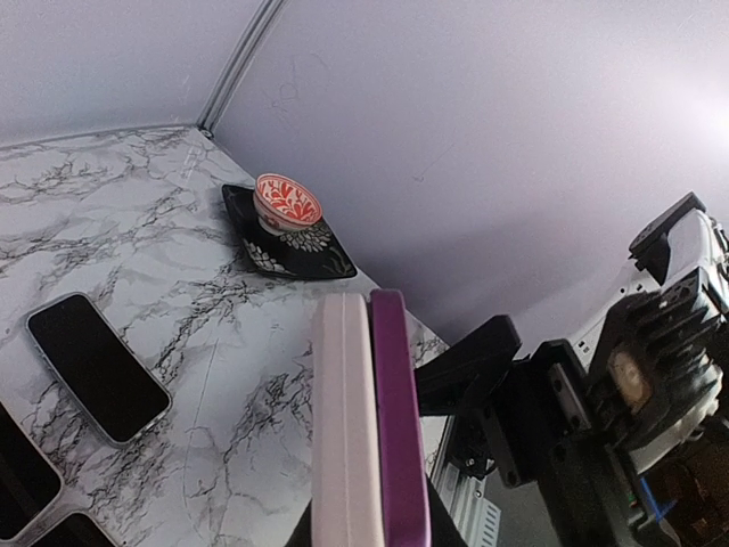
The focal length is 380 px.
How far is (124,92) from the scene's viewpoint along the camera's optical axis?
0.50m

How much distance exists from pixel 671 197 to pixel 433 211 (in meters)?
0.45

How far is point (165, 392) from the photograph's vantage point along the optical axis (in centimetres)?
30.0

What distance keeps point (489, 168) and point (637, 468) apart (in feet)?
1.88

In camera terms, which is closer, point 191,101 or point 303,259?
point 303,259

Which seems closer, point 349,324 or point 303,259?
point 349,324

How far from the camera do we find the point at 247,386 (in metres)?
0.37

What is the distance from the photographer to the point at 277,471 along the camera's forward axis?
32.3 centimetres

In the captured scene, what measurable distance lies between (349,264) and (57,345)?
1.444 ft

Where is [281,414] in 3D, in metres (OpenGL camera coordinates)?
(-0.093, -0.137, -0.374)

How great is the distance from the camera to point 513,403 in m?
0.19

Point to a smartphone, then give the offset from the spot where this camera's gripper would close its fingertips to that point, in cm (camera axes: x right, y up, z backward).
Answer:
(97, 365), offset (-23.9, -1.9, -17.7)

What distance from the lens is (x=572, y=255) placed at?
0.62 meters

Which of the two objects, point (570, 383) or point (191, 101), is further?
point (191, 101)

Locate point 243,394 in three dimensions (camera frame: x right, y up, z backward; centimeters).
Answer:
(-12.9, -11.4, -36.1)

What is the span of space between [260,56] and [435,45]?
0.36m

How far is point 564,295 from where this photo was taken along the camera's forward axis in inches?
25.71

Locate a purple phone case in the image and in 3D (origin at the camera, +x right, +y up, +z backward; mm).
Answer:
(399, 423), at (5, -24, -62)

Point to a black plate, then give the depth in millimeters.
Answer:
(313, 252), 608 millimeters

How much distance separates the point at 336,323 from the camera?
7.8 centimetres
